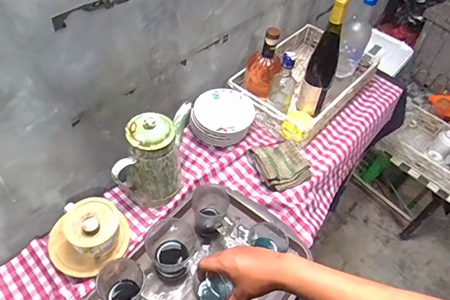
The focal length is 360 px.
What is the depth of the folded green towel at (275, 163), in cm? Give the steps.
Edges: (258, 175), (304, 156)
Real size ≈ 11.9 cm
Size in the image = √((304 − 258)² + (175 − 156)²) = 50 px
Depth = focal length × real size / size in the image = 360 × 11.9 / 50 = 85.7 cm
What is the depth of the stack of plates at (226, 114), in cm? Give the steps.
Edges: (189, 117), (255, 117)
Real size ≈ 16.5 cm
Size in the image = 255 − 189 = 66 px
Depth = focal length × real size / size in the image = 360 × 16.5 / 66 = 90.0 cm
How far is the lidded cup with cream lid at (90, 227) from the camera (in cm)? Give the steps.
Edges: (95, 197), (95, 257)
Real size ≈ 11.7 cm
Size in the image = 257 − 197 = 60 px
Depth = focal length × real size / size in the image = 360 × 11.7 / 60 = 70.2 cm
